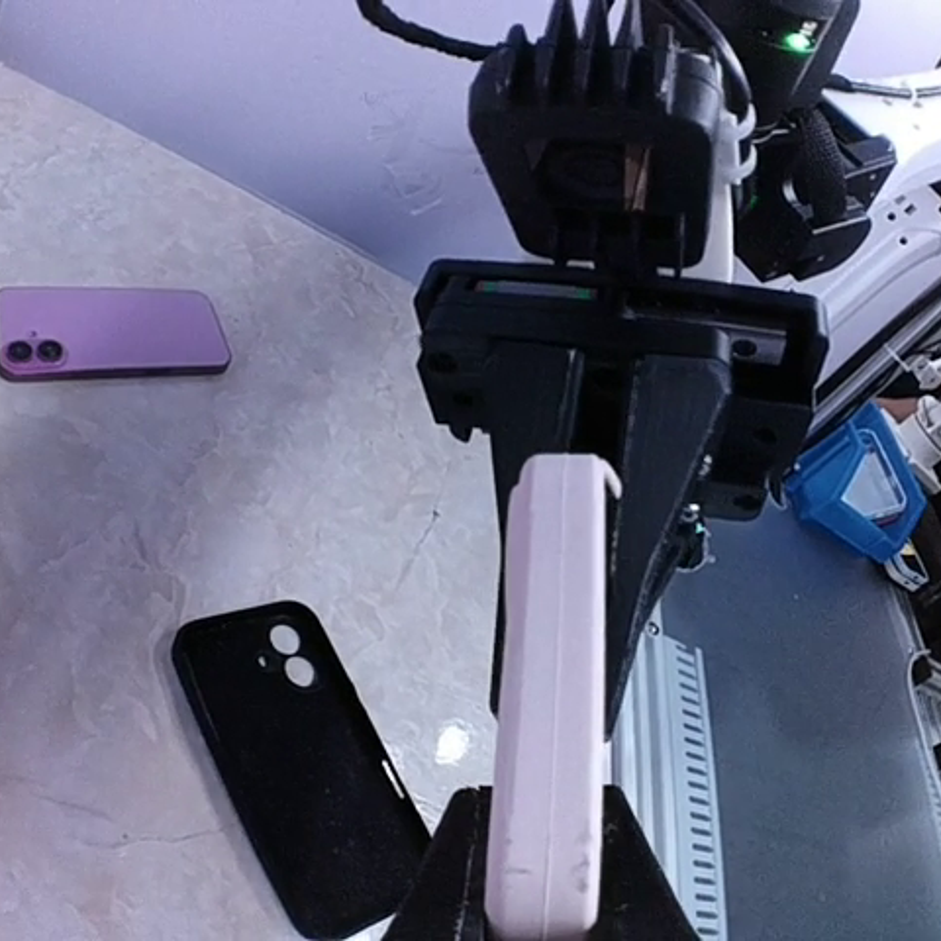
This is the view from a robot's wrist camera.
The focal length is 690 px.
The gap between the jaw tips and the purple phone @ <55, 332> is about 373 millimeters.
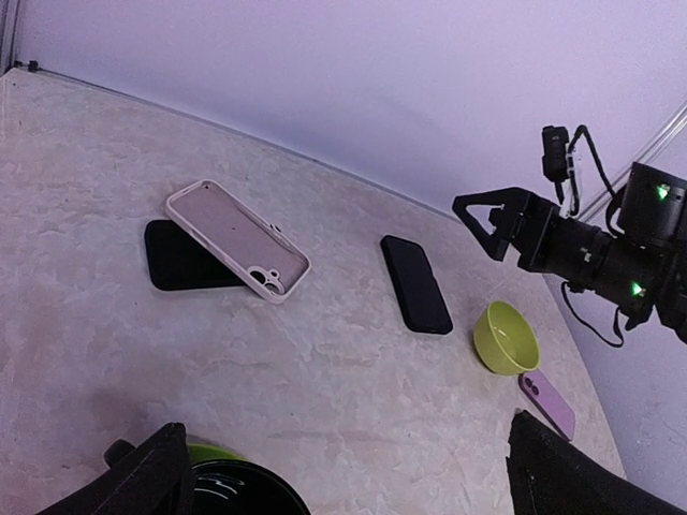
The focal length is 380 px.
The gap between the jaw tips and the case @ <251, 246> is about 299 millimeters.
